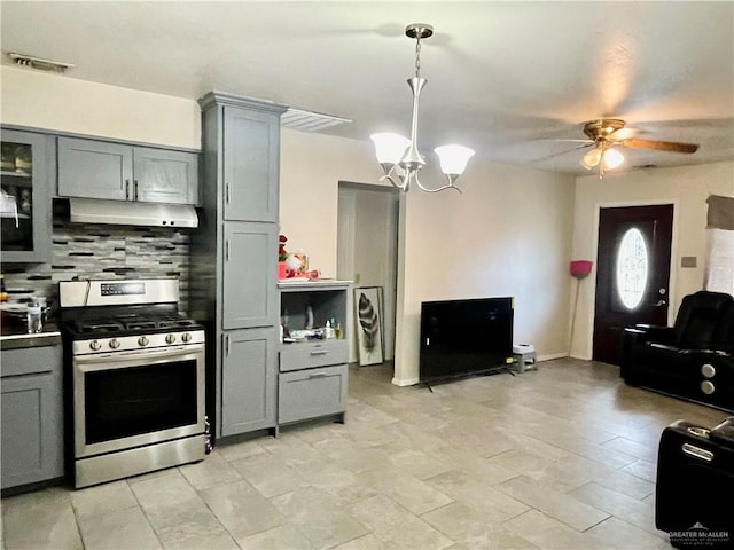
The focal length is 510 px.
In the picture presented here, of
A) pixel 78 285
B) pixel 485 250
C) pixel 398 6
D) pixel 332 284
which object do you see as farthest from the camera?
pixel 485 250

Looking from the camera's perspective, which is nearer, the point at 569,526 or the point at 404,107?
the point at 569,526

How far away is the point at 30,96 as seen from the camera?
10.1 feet

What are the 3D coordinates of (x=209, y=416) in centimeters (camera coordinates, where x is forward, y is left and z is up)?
(349, 108, -97)

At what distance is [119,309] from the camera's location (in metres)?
3.50

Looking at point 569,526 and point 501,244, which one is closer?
point 569,526

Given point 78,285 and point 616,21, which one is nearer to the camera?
point 616,21

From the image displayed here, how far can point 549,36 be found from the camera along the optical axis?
2.41 metres

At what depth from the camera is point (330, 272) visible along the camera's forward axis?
466cm

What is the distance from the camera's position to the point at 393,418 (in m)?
4.21

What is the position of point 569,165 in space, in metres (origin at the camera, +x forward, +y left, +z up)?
(5.93, -2.36, 1.28)

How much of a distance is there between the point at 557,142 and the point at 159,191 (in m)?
3.47

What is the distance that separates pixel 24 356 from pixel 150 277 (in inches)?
40.8

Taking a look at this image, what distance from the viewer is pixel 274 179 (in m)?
3.65

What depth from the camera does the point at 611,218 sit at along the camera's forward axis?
21.1 feet

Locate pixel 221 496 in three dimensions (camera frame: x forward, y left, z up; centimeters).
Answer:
(286, 82, -125)

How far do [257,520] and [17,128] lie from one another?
259 cm

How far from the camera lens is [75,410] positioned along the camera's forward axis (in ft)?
9.53

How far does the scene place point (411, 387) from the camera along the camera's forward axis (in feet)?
16.8

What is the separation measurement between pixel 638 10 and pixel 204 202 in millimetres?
2777

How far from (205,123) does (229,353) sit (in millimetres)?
1625

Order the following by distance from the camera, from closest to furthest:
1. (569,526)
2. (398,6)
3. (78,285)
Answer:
(398,6) → (569,526) → (78,285)

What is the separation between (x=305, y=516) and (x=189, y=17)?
2.51 m
